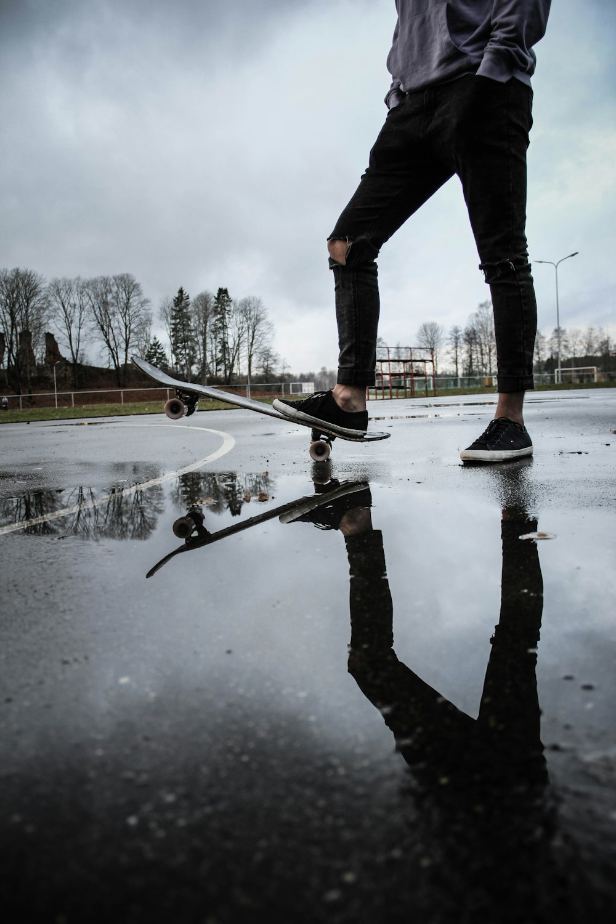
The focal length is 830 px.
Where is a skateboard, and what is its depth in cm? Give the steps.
Location: (249, 404)
Endpoints: (134, 363), (385, 439)
Size in the image = √((385 − 134)² + (439 − 363)²) = 262 px
Physical size ≈ 78.1 cm
Depth = focal length × physical size / size in the image = 830 × 78.1 / 262 = 247.4 cm
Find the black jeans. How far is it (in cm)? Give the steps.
Location: (491, 199)
Endpoints: (369, 384), (472, 74)
Size in the image = √((472 − 369)² + (384 − 74)²) = 327 px
Physical size ≈ 84.0 cm
Depth = focal length × physical size / size in the image = 830 × 84.0 / 327 = 213.2 cm
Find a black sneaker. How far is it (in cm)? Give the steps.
Location: (324, 414)
Endpoints: (275, 401), (366, 425)
Size in the image = √((366 − 275)² + (425 − 401)²) = 94 px
Physical size ≈ 26.1 cm
Depth = focal length × physical size / size in the image = 830 × 26.1 / 94 = 230.5 cm
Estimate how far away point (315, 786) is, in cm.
84.4
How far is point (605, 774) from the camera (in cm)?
84.6
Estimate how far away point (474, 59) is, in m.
2.030
